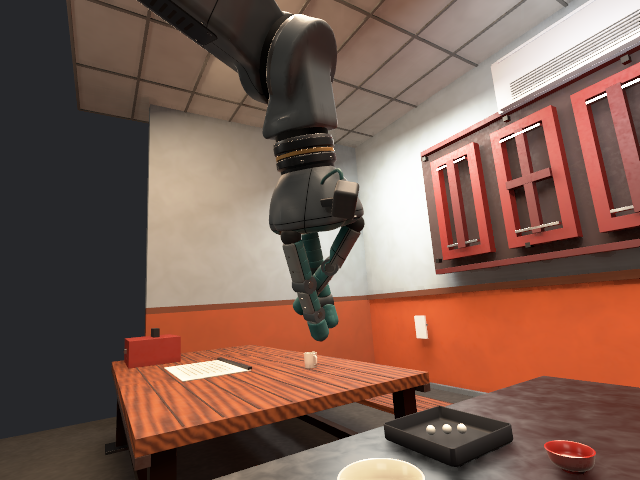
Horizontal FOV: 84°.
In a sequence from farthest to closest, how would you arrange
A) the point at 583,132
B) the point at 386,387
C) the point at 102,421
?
the point at 102,421 > the point at 583,132 > the point at 386,387

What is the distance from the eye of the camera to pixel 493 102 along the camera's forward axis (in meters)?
4.155

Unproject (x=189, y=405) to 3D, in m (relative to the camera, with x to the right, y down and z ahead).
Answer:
(-0.593, 0.751, 1.607)

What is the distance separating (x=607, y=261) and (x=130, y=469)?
4.420 meters

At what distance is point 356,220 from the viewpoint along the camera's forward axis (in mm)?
340

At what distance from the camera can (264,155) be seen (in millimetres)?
5426

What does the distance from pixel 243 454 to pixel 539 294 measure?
10.587ft

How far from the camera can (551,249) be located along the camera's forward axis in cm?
334.8

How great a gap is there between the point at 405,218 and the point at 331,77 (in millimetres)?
5103

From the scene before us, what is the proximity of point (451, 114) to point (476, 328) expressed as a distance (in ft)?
9.015

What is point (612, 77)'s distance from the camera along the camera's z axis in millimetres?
2891

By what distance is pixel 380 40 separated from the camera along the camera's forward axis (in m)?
3.827

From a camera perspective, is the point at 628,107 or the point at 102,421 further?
the point at 102,421

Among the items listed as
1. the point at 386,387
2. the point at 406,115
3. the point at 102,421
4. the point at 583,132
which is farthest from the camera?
the point at 406,115

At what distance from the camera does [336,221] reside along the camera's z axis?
31.5 centimetres

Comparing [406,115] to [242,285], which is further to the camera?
[406,115]

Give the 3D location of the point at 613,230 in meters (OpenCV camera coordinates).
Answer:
(2.378, -0.077, 2.866)

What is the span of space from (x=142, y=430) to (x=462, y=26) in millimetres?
4365

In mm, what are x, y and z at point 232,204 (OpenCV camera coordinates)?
(-1237, -502, 5004)

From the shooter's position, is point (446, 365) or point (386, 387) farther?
point (446, 365)

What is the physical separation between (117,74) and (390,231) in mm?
4138

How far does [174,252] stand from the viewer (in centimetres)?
447.6

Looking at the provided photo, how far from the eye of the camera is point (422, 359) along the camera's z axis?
492.3 cm
